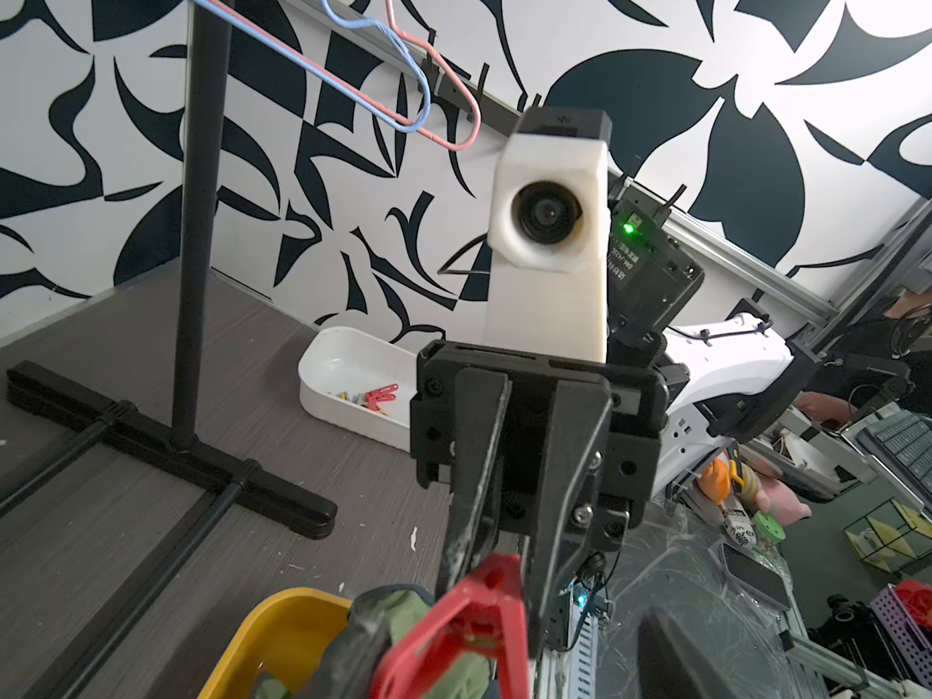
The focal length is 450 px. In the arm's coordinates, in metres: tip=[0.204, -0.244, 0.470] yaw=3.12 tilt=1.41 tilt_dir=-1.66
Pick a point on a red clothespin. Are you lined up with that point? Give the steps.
Red clothespin: at (474, 621)
Spot straight below the gripper: (507, 635)
Gap right in the image ~ -0.006 m
Gap up in the image ~ 0.004 m
Image right, in the arm's axes = (cos(yaw), sin(yaw)) = (cos(3.12), sin(3.12)) = (-1.000, 0.022)
Image up, in the arm's axes = (-sin(yaw), cos(yaw)) = (-0.022, -1.000)
Move = gap right * image right + gap up * image up = -0.006 * (-1.000, 0.022) + 0.004 * (-0.022, -1.000) = (0.006, -0.004) m
New position = tip + move = (0.204, -0.244) + (0.006, -0.004) = (0.210, -0.248) m
Length of the move = sqrt(0.006**2 + (-0.004)**2) = 0.007 m
Lined up (within 0.02 m)? 0.007 < 0.02, so yes
